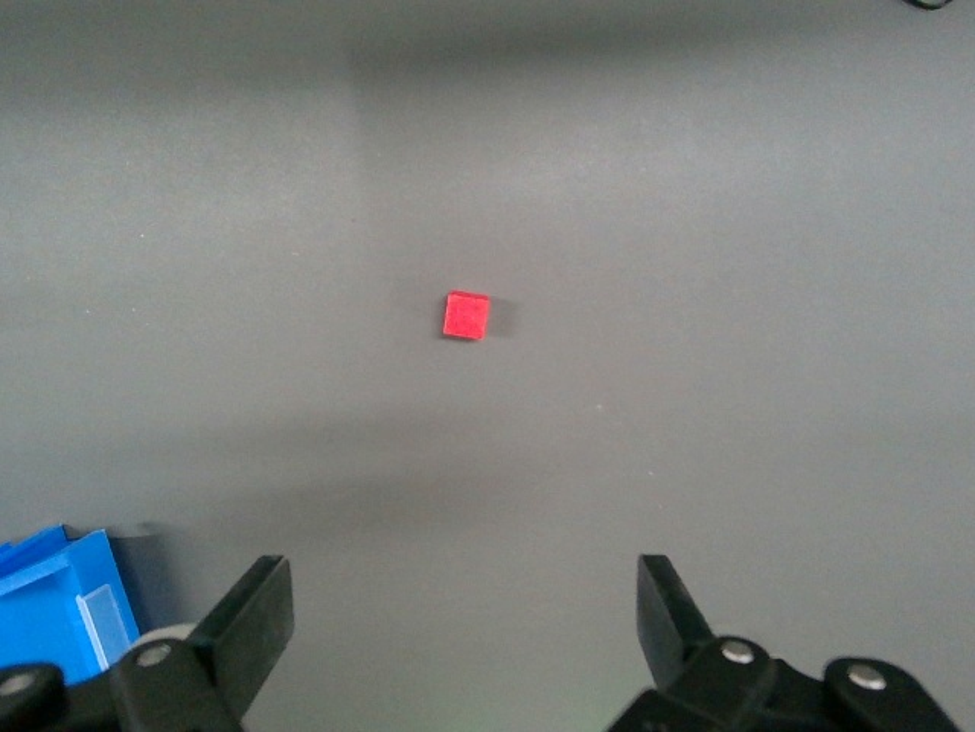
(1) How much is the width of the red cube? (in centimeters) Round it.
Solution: 4 centimetres wide.
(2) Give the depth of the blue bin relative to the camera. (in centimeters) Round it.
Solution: Its depth is about 59 centimetres.
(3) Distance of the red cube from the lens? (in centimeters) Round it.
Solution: Looks like 53 centimetres.
